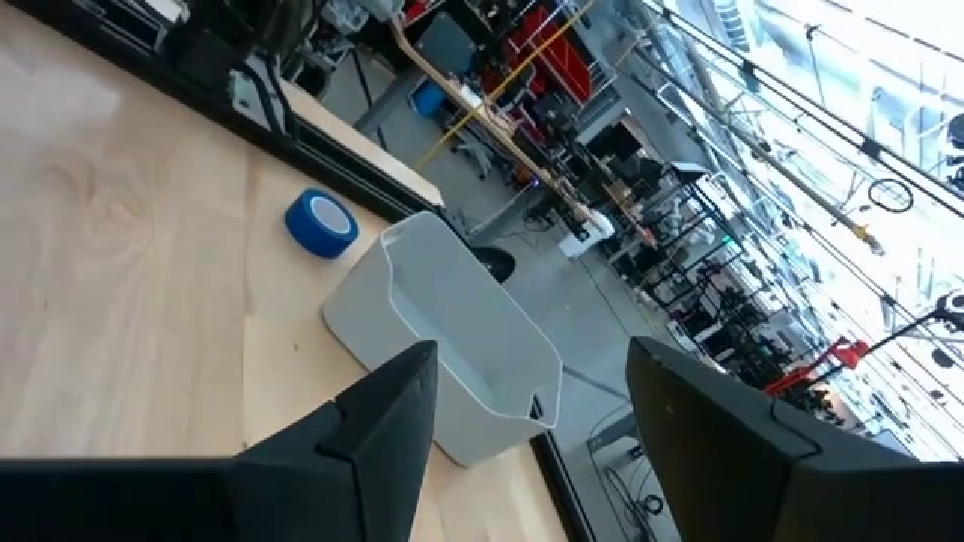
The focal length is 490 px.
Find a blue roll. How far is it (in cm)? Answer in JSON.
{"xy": [320, 220], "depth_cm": 40.8}
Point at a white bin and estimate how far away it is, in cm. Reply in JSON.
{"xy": [419, 292], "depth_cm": 47.9}
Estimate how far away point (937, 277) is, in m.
3.606
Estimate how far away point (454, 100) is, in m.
2.119
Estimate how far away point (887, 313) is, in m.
3.821
